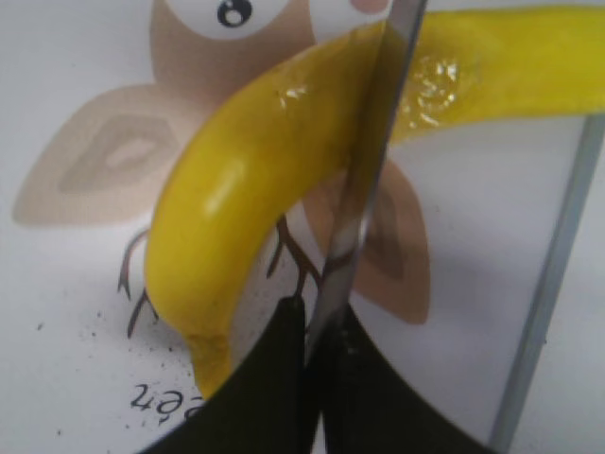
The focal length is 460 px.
Operator: So how far away from us is point <237, 427> in this picture? A rough figure will do.
Robot: 7 cm
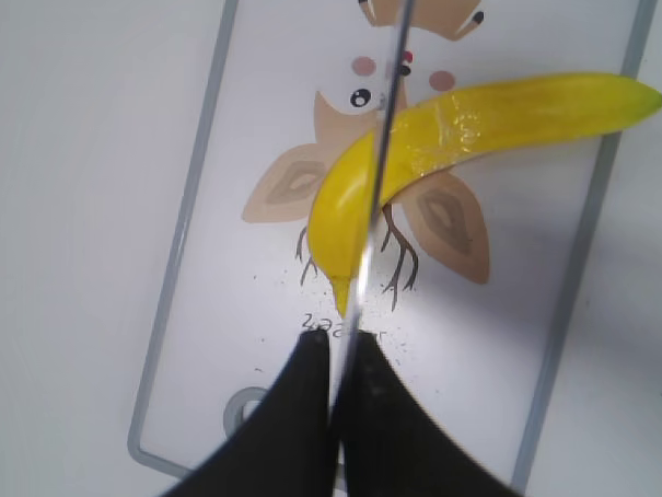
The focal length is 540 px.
Operator: So how far away from us is point <179, 128> in this picture? A rough figure will do.
Robot: 32 cm
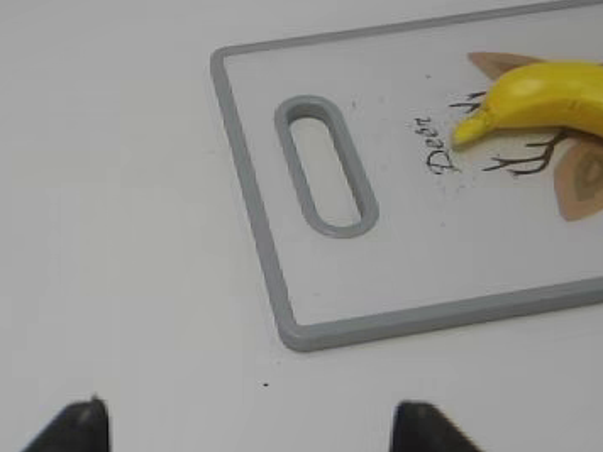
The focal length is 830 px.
Operator: So how far away from us is point <368, 381> in this picture? A rough figure will do.
Robot: 39 cm
